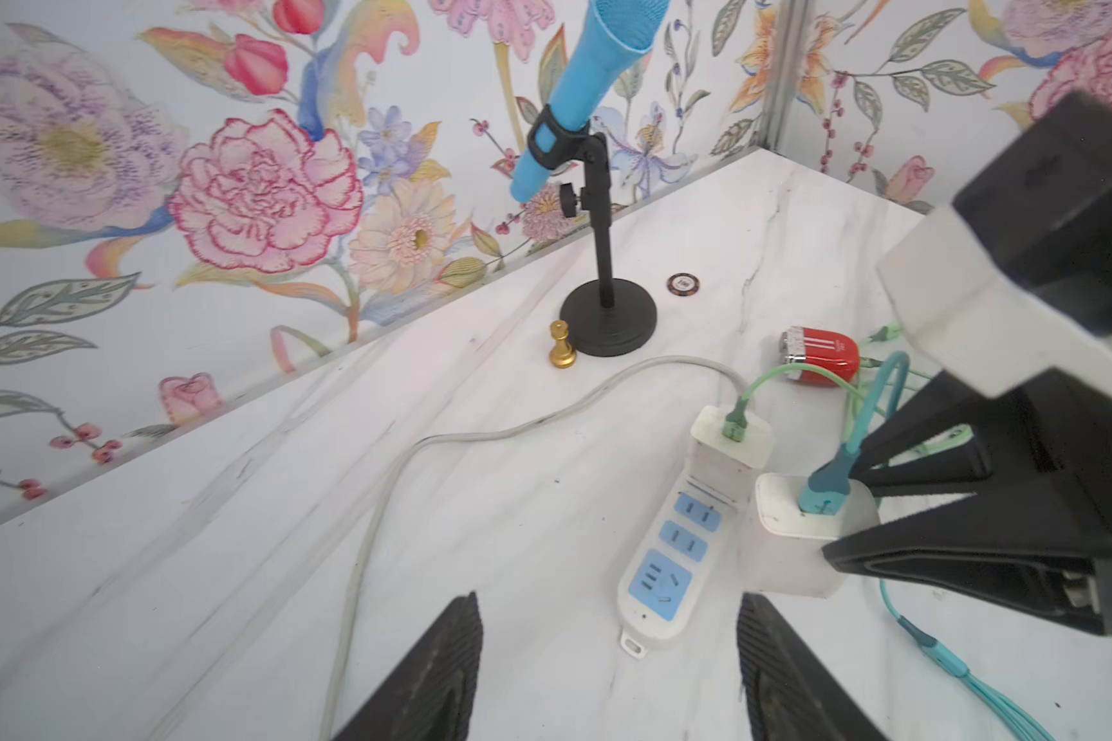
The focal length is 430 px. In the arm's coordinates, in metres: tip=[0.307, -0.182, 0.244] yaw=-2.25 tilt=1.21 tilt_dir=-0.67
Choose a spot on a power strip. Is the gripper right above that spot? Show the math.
Power strip: pixel (696, 521)
Where the gripper would land: (629, 736)
Error right in the image ≈ 0.054 m
Error up in the image ≈ 0.116 m
Image right, in the arm's axes = (cos(yaw), sin(yaw)) = (cos(-2.25), sin(-2.25)) = (-0.628, -0.778)
Image up, in the arm's axes = (-sin(yaw), cos(yaw)) = (0.778, -0.628)
Move = error right × image right + error up × image up = 0.054 × (-0.628, -0.778) + 0.116 × (0.778, -0.628) = (0.056, -0.115) m
Goal = tip + move = (0.307, -0.182) + (0.056, -0.115) = (0.363, -0.297) m
Length of the move = √(0.056² + (-0.115)²) = 0.128 m
Lined up (within 0.02 m)? 0.128 ≥ 0.02, so no
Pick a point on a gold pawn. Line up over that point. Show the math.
Gold pawn: pixel (563, 355)
Where the gripper would land: (629, 736)
Error right in the image ≈ -0.058 m
Error up in the image ≈ 0.294 m
Image right, in the arm's axes = (cos(yaw), sin(yaw)) = (cos(-2.25), sin(-2.25)) = (-0.628, -0.778)
Image up, in the arm's axes = (-sin(yaw), cos(yaw)) = (0.778, -0.628)
Move = error right × image right + error up × image up = -0.058 × (-0.628, -0.778) + 0.294 × (0.778, -0.628) = (0.265, -0.140) m
Goal = tip + move = (0.307, -0.182) + (0.265, -0.140) = (0.572, -0.322) m
Length of the move = √(0.265² + (-0.140)²) = 0.300 m
Lined up before moving (within 0.02 m)? 0.300 ≥ 0.02, so no
